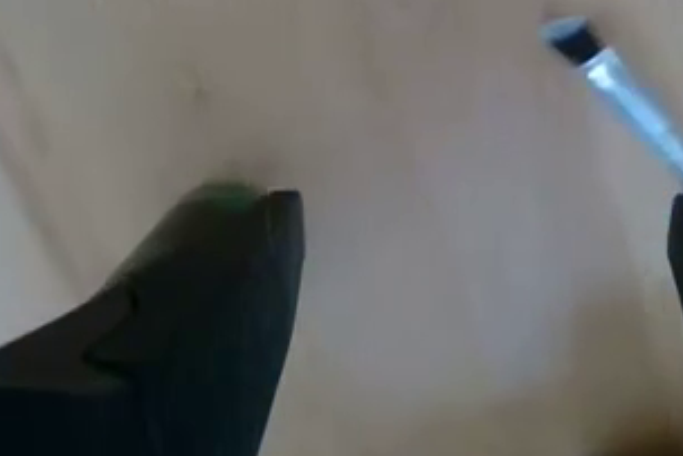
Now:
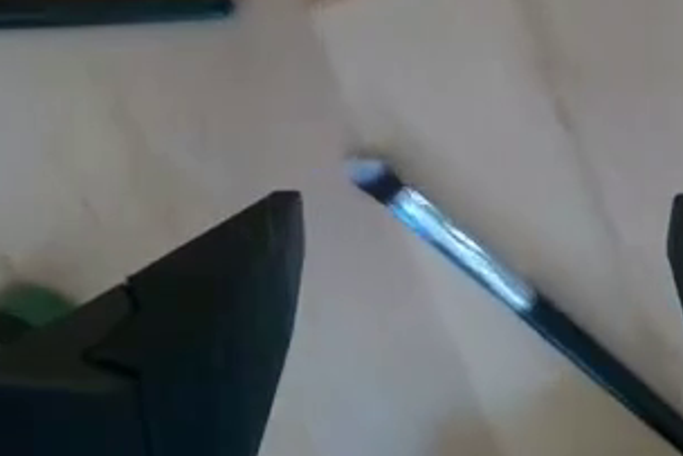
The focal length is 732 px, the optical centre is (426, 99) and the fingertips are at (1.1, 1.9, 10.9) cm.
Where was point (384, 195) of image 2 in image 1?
[578, 58]
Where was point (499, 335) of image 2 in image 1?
[663, 205]
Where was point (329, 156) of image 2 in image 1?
[530, 16]
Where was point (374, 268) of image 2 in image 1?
[556, 131]
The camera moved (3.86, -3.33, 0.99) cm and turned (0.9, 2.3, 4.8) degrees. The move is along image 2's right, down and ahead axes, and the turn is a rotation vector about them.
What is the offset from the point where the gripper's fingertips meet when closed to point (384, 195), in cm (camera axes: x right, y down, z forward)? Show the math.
Match in image 1: (578, 58)
Lens distortion: small
Corrected for the turn = (578, 58) rotated by (-0.9, -2.3, -4.8) degrees = (544, 59)
Shift in x = 544 - 384 = 160 px
Pixels from centre = 544 - 426 = 118 px
Depth = (focal length * move right - pixels from centre * move ahead) / shift = (732 * 3.86 - 118 * 0.99) / 160 = (2825.52 - 116.82) / 160 = 2708.7 / 160 = 16.9 cm
Right of the camera = (x - centre x) * depth / focal length = (384 - 426) * 16.9 / 732 = -1.0 cm
Down from the camera = (y - centre y) * depth / focal length = (195 - 99) * 16.9 / 732 = 2.2 cm
Offset = (right, down, depth) - fingertips = (-1.0, 2.2, 16.9) - (1.1, 1.9, 10.9) = (-2.1, 0.3, 6.0) cm
If I closed now, would that point be between the fingertips? no
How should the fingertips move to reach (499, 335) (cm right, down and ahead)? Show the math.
Match in image 1: (663, 205)
Lens distortion: small
Corrected for the turn = (663, 205) rotated by (-0.9, -2.3, -4.8) degrees = (640, 197)
Shift in x = 640 - 499 = 141 px
Pixels from centre = 640 - 426 = 214 px
Depth = (focal length * move right - pixels from centre * move ahead) / shift = (732 * 3.86 - 214 * 0.99) / 141 = (2825.52 - 211.86) / 141 = 2613.66 / 141 = 18.5 cm
Right of the camera = (x - centre x) * depth / focal length = (499 - 426) * 18.5 / 732 = 1.8 cm
Down from the camera = (y - centre y) * depth / focal length = (335 - 99) * 18.5 / 732 = 6.0 cm
Offset = (right, down, depth) - fingertips = (1.8, 6.0, 18.5) - (1.1, 1.9, 10.9) = (0.7, 4.1, 7.6) cm
If I closed now, would that point be between the fingertips? no
